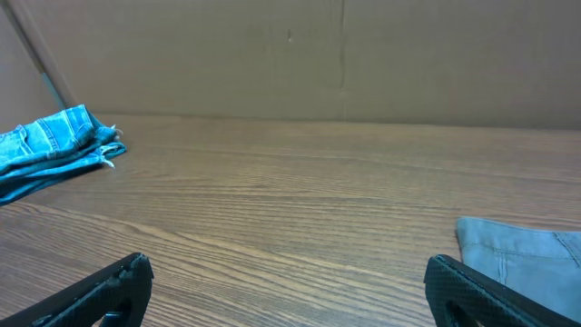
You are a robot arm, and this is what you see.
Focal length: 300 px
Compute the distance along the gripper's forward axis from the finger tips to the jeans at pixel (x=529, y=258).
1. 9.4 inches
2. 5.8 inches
2
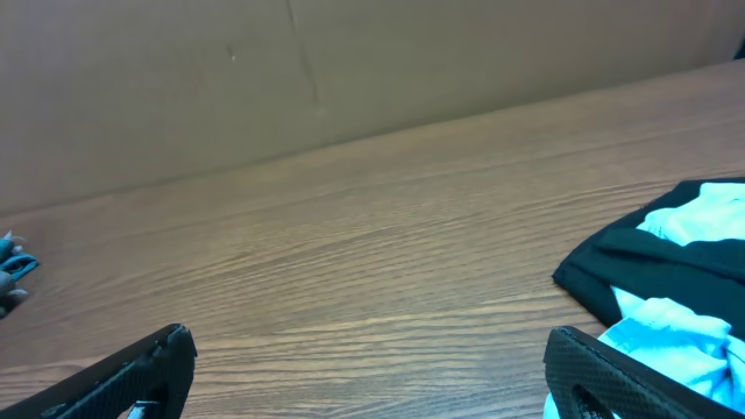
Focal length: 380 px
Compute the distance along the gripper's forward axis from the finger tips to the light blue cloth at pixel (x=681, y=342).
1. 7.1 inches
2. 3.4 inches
2
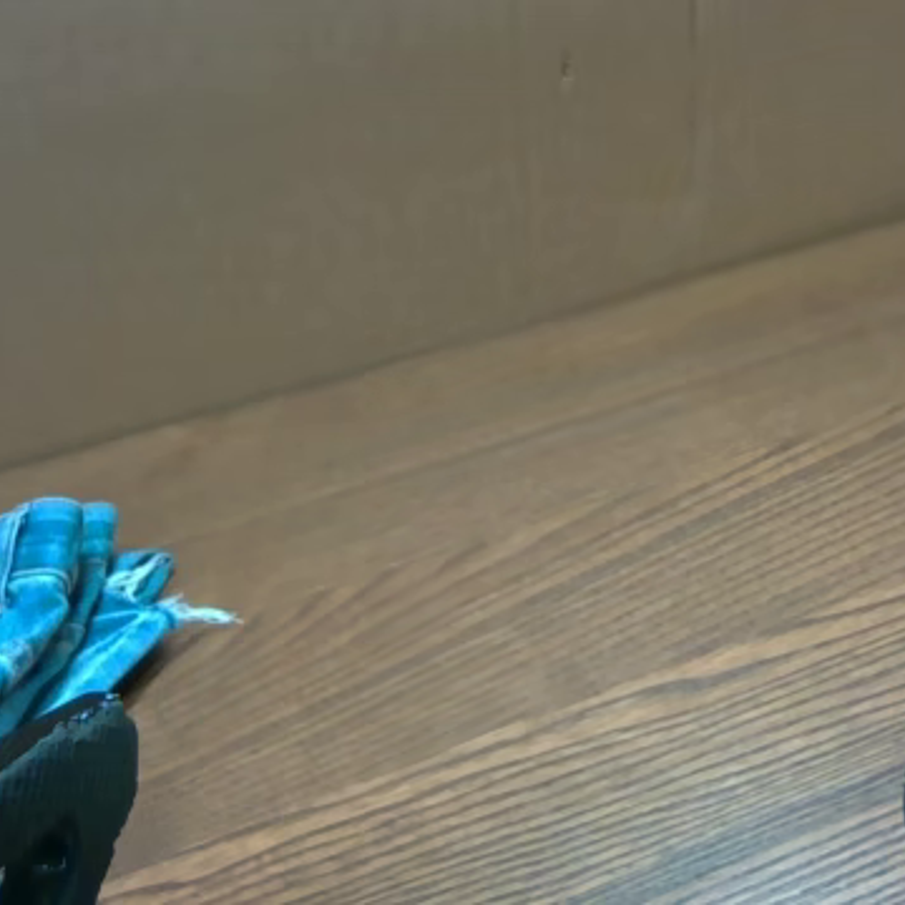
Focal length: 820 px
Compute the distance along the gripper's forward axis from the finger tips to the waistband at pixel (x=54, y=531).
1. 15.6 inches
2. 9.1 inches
2
